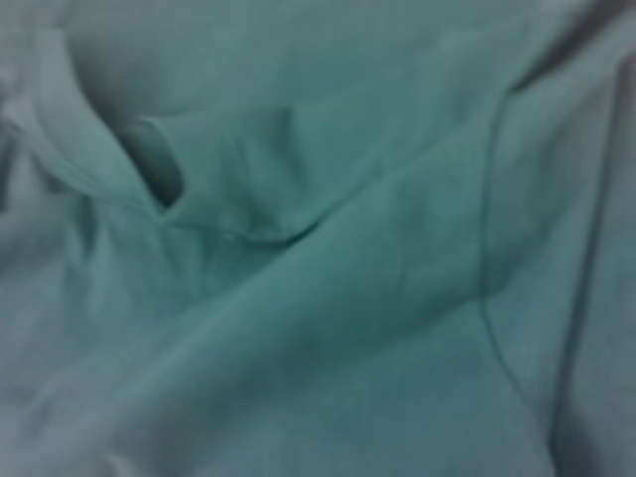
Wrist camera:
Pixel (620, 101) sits 25 cm from the camera.
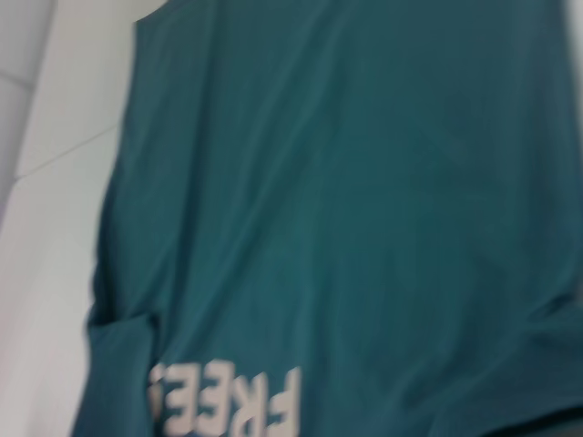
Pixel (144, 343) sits 48 cm from the camera.
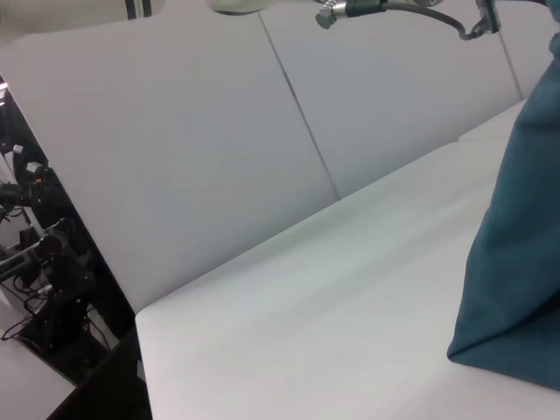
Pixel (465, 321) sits 33 cm from the camera.
